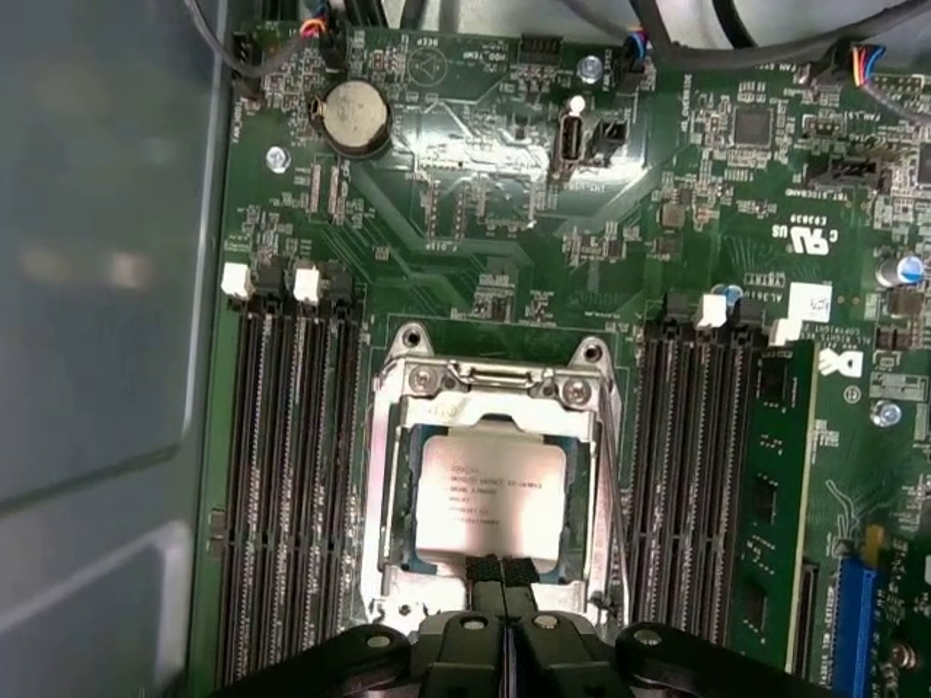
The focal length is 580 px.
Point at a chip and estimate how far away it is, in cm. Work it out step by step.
Location: (751, 119)
Opposite edges: (752, 108), (752, 146)
Size in the image = 146 - 108 = 38 px
Physical size ≈ 1.2 cm
Depth = focal length × physical size / size in the image = 580 × 1.2 / 38 = 18.3 cm
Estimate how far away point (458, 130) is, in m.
0.178
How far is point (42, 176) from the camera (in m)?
0.109
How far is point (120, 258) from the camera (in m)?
0.135
